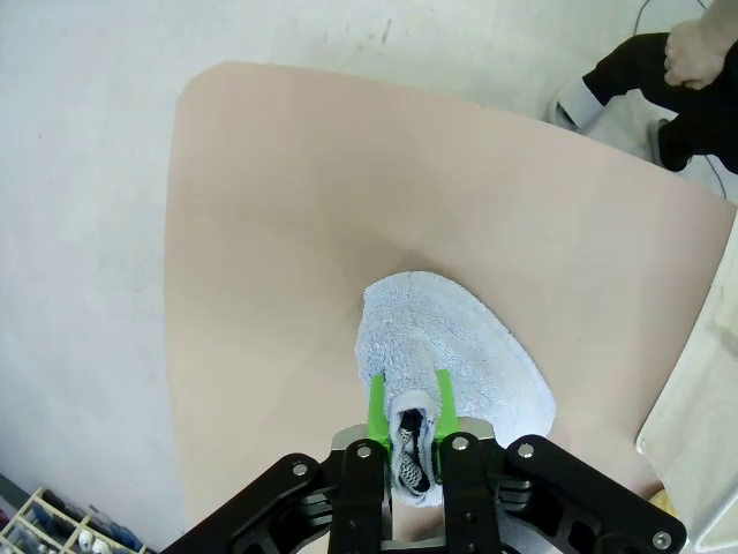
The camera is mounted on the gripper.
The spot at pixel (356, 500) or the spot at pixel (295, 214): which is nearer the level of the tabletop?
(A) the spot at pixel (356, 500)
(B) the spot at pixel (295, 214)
(B)
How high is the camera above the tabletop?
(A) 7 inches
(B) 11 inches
(B)
